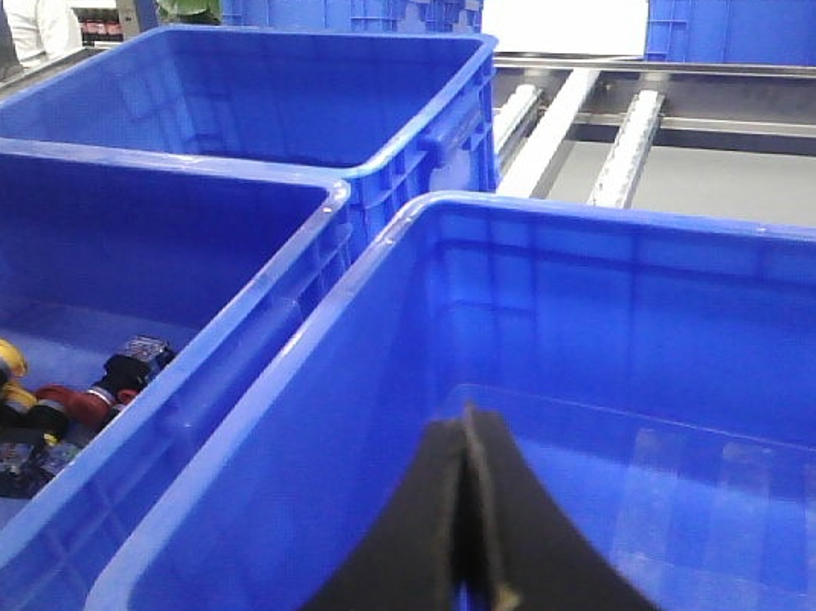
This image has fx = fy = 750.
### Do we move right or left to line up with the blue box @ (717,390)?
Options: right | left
right

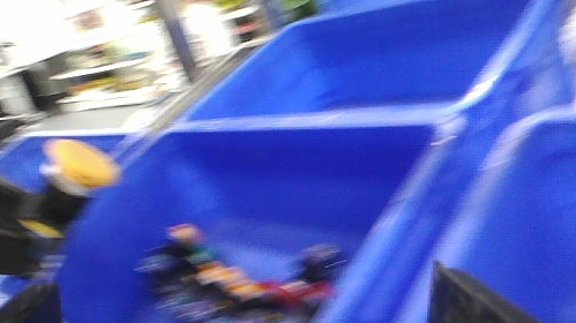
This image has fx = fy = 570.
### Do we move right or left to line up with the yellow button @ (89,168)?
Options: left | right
left

